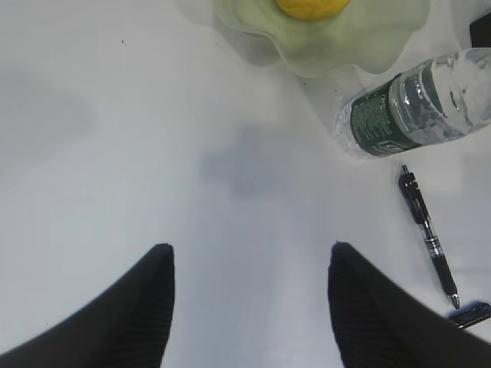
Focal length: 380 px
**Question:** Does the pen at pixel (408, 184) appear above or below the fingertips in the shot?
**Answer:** Above

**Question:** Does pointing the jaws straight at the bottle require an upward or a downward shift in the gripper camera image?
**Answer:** Up

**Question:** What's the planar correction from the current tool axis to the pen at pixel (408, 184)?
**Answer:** 0.153 meters right, then 0.069 meters down

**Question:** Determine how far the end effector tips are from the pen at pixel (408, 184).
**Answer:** 0.290 meters

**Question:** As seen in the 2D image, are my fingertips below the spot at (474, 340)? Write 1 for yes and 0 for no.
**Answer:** 0

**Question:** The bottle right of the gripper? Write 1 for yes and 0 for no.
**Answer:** 1

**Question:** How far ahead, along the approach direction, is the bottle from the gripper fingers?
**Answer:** 0.152 meters

